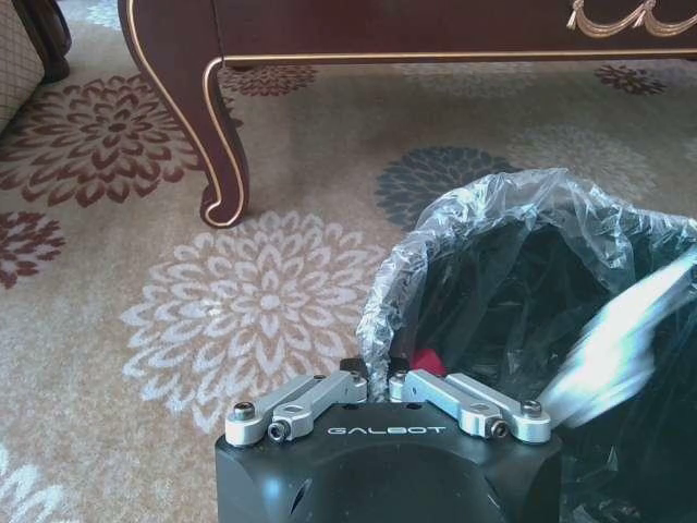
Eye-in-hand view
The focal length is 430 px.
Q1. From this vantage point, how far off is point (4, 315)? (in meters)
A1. The camera is 0.676 m from point (4, 315).

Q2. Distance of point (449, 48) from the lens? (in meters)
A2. The camera is 0.634 m from point (449, 48).

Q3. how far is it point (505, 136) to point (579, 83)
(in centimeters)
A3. About 46.4 cm.

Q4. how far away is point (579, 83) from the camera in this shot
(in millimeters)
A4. Roughly 1328 mm from the viewpoint.

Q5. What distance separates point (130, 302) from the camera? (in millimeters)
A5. Looks like 702 mm.

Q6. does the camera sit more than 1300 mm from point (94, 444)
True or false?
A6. False.

